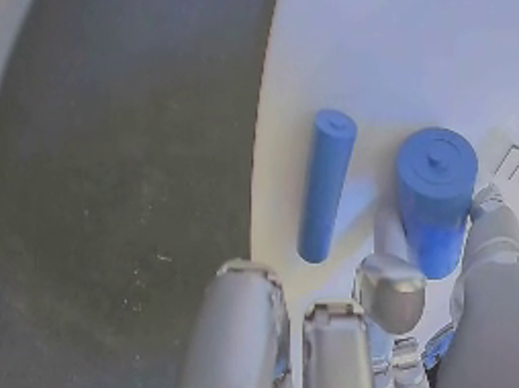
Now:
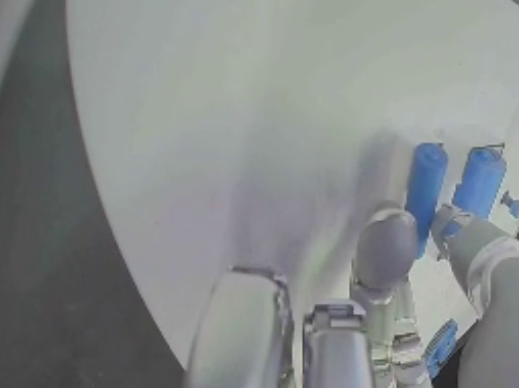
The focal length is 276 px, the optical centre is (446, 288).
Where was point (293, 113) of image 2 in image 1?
[447, 69]
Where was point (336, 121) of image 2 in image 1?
[468, 94]
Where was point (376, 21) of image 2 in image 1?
out of view
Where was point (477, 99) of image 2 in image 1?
out of view
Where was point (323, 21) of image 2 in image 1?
[492, 15]
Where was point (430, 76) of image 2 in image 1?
out of view
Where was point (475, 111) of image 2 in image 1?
out of view
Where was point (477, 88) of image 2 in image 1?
out of view
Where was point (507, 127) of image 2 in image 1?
out of view
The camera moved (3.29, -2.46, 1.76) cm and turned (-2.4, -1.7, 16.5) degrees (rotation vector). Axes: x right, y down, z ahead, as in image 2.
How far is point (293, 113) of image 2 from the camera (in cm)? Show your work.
Match in image 1: (447, 69)
Lens distortion: too large to triangulate
Depth by eye ≈ 7.5 cm
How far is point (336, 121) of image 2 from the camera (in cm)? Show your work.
Match in image 1: (468, 94)
Lens distortion: too large to triangulate
Depth by eye ≈ 9.0 cm
